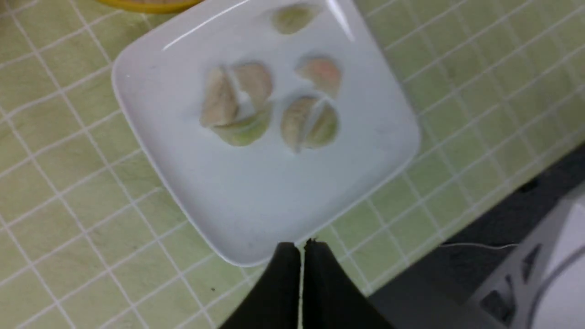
nearest to cam (the surface at column 53, row 214|the surface at column 415, row 21)	The surface at column 53, row 214.
the surface at column 206, row 283 distance from lens	38.1 cm.
measured depth of the surface at column 485, row 39	45.6 cm.
